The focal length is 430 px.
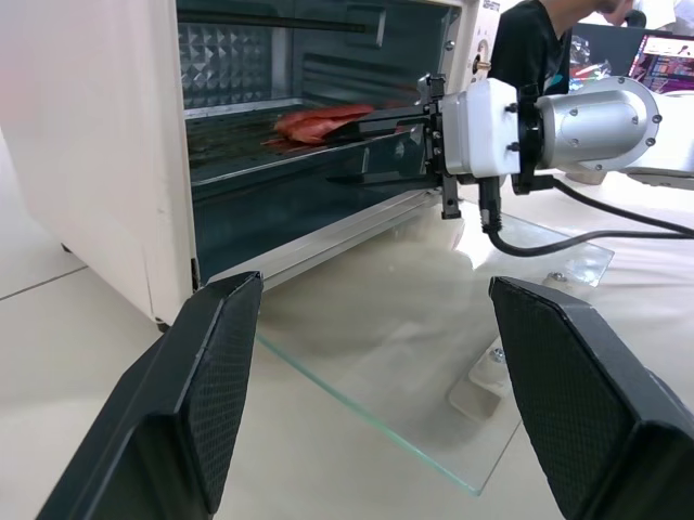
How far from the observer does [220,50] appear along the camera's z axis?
0.410 metres

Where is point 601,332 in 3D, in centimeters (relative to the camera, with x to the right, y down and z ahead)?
(4.2, 1.2, 7.0)

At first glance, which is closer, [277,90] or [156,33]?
[156,33]

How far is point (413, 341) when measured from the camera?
0.834 ft

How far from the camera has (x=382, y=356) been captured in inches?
9.51

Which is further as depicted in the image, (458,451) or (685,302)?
(685,302)

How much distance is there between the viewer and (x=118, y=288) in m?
0.238

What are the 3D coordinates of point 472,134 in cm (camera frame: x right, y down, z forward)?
(7.0, -7.0, 23.6)

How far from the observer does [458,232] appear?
0.385 metres

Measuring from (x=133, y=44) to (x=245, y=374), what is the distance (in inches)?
5.07

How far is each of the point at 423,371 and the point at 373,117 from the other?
6.56 inches

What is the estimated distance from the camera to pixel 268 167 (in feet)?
0.913

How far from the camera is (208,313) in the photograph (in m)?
0.074

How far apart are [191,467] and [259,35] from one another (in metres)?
0.446

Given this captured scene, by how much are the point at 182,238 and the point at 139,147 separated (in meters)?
0.040

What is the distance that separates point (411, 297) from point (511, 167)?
0.348 ft

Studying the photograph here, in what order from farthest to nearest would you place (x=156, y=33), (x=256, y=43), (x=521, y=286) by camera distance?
1. (x=256, y=43)
2. (x=156, y=33)
3. (x=521, y=286)

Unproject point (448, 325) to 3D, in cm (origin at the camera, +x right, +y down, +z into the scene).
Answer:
(6.4, 4.1, 26.9)

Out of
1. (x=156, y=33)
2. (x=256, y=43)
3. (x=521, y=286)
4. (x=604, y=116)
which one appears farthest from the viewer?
(x=256, y=43)

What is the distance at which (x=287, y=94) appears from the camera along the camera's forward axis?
47.2 cm

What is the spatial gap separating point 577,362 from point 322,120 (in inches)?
10.41

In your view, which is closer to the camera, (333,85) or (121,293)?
(121,293)

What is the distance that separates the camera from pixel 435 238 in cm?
36.9
